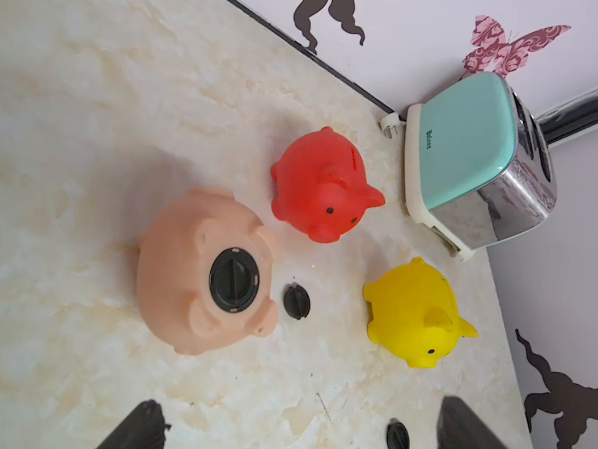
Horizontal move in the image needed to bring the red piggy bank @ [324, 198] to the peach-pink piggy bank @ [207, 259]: left.
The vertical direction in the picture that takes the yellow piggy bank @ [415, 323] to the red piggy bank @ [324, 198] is up.
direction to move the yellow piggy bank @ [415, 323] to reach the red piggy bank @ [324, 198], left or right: left
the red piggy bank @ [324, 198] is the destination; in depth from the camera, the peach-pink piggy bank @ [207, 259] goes farther
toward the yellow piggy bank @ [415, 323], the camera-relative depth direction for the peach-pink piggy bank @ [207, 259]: farther
